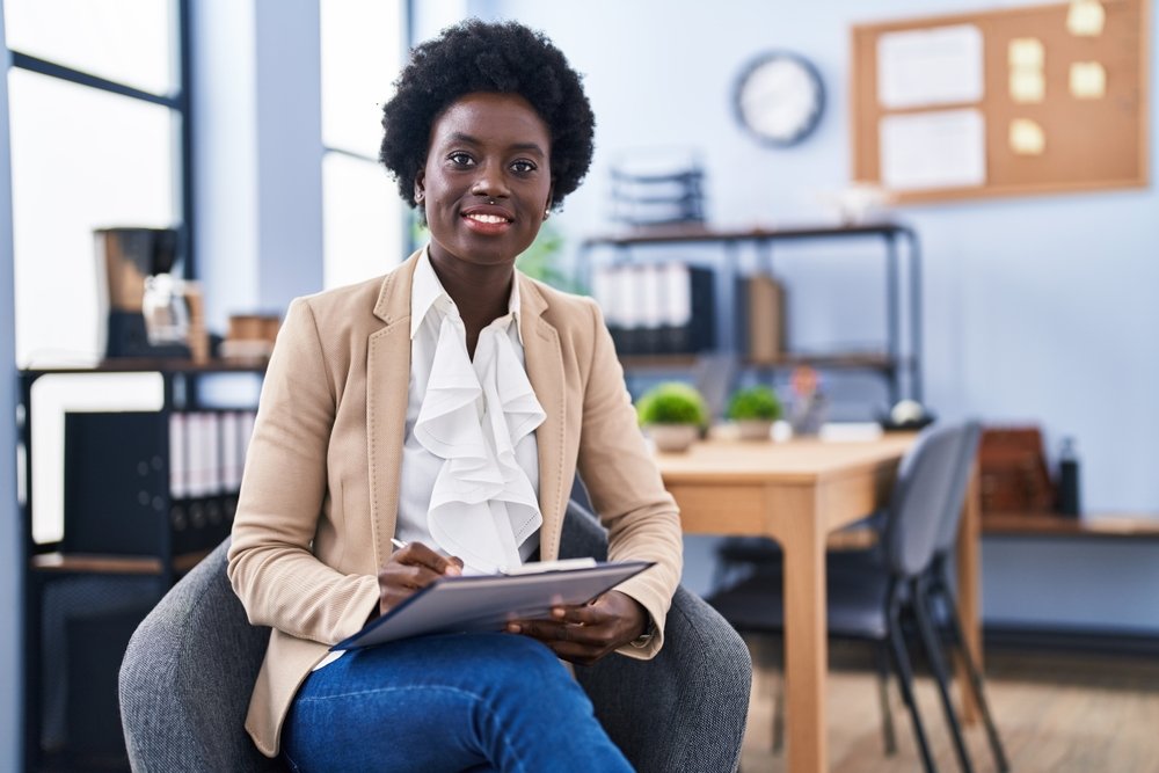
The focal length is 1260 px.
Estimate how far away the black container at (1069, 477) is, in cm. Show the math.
Edge pixels: (1067, 437), (1069, 517)
Actual span ≈ 26.0 cm
Apparent span = √((1069 − 1067)² + (517 − 437)²) = 80 px
Distance = focal length × actual span ÷ apparent span = 1260 × 26.0 ÷ 80 = 409.5 cm
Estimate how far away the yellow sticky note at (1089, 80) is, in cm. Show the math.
Edge pixels: (1087, 62), (1087, 98)
Actual span ≈ 12.2 cm
Apparent span = 98 − 62 = 36 px
Distance = focal length × actual span ÷ apparent span = 1260 × 12.2 ÷ 36 = 427.0 cm
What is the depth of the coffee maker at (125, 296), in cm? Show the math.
Edge pixels: (137, 227), (145, 357)
Actual span ≈ 27.5 cm
Apparent span = √((145 − 137)² + (357 − 227)²) = 130 px
Distance = focal length × actual span ÷ apparent span = 1260 × 27.5 ÷ 130 = 266.5 cm
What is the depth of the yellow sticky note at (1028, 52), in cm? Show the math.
Edge pixels: (1008, 52), (1044, 52)
Actual span ≈ 12.4 cm
Apparent span = 1044 − 1008 = 36 px
Distance = focal length × actual span ÷ apparent span = 1260 × 12.4 ÷ 36 = 434.0 cm
